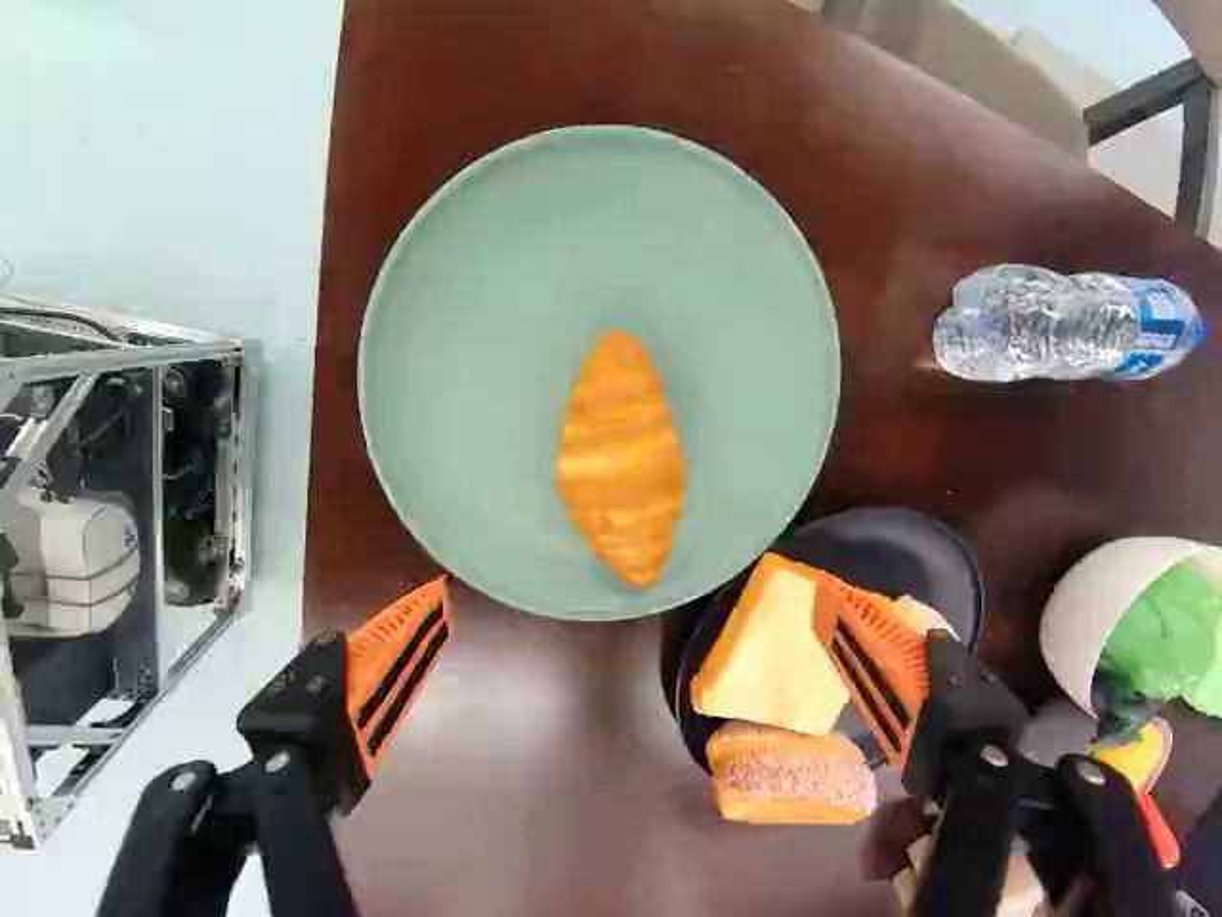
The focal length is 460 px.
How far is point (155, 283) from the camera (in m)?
0.750
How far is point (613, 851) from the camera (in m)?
0.371
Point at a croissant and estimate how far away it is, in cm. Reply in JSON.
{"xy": [623, 459], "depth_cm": 22.2}
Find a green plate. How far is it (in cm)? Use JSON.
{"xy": [443, 306], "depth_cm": 21.0}
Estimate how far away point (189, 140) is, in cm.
69.8
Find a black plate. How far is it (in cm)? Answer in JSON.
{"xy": [938, 556], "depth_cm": 33.7}
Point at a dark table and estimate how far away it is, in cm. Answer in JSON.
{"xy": [478, 767], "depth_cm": 31.5}
